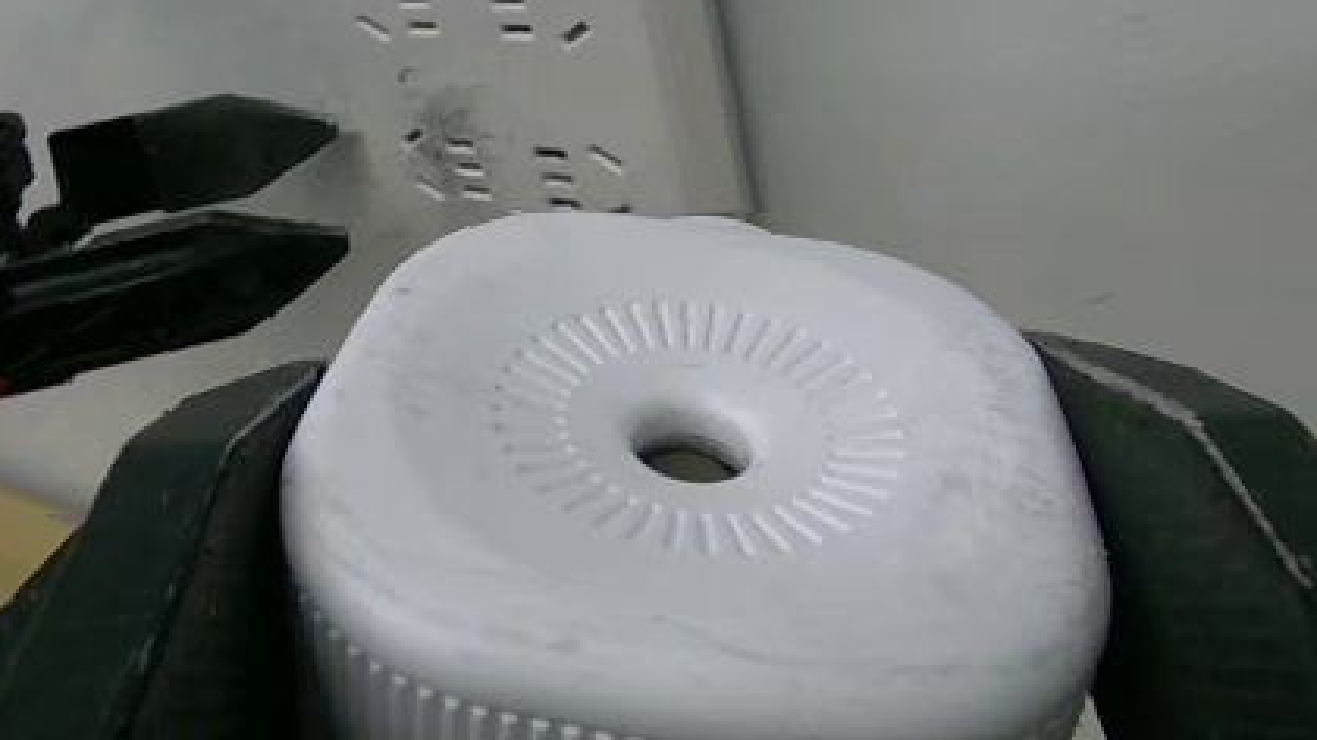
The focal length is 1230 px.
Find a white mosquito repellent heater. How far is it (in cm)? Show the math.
Position in the image: (700, 569)
Edges: (299, 616), (1105, 616)
Apparent span = 1105 − 299 = 806 px
True span ≈ 4.9 cm
Distance from the camera = focal length × true span / apparent span = 1230 × 4.9 / 806 = 7.5 cm
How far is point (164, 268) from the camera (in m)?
0.252
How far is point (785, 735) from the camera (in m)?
0.065
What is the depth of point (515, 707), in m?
0.068
